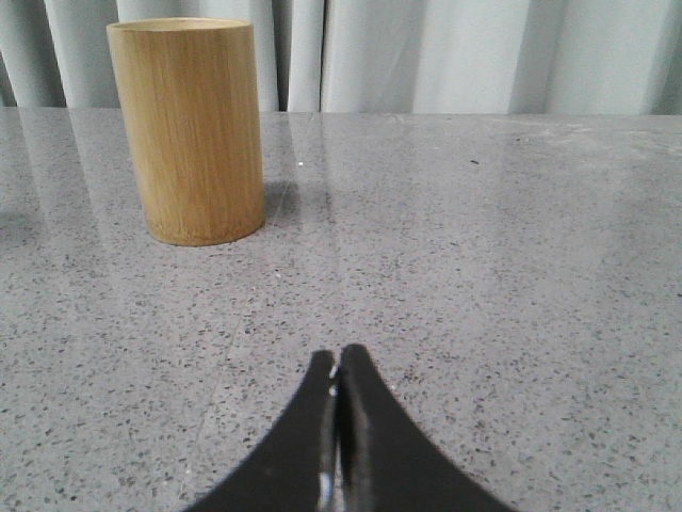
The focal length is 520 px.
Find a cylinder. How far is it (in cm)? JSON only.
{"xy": [189, 130], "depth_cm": 29.9}
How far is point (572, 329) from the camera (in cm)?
26.1
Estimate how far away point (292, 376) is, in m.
0.230
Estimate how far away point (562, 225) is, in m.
0.367
